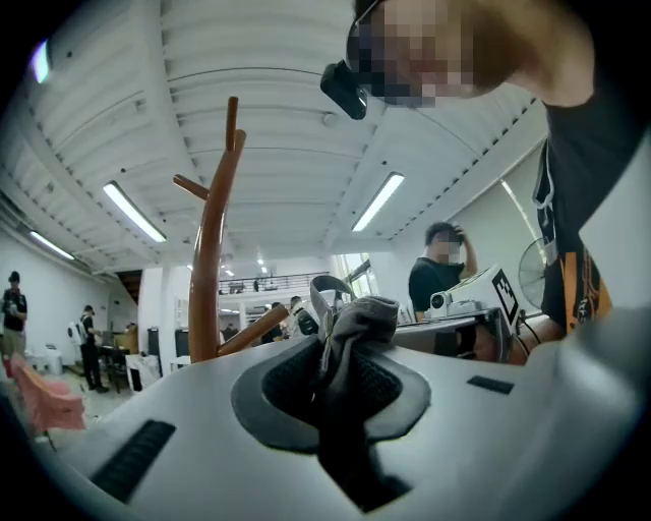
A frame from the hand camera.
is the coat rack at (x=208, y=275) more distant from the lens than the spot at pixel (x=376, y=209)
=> no
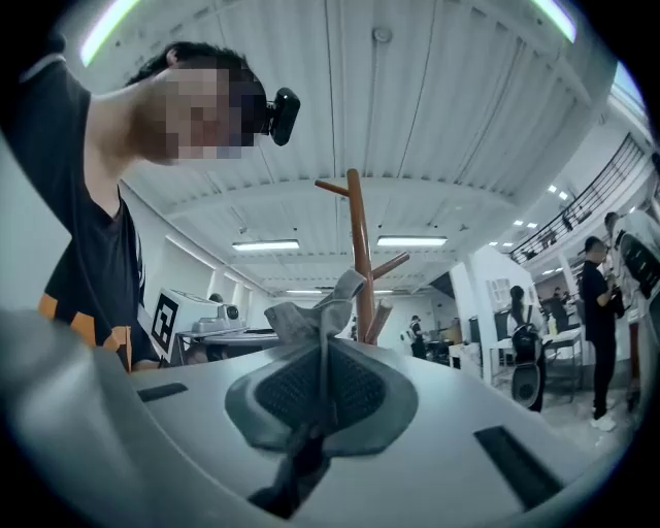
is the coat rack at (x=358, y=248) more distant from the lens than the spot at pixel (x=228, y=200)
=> no
